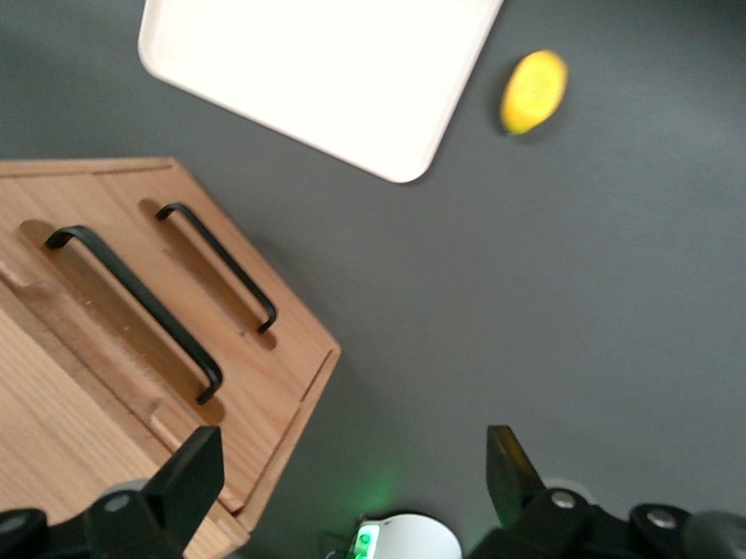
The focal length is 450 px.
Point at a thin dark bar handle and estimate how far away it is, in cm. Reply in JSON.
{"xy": [99, 249], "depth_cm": 32.5}
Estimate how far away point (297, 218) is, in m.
0.585
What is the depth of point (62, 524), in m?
0.099
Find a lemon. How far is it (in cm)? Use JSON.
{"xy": [537, 84], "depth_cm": 46.2}
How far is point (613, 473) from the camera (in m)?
0.631
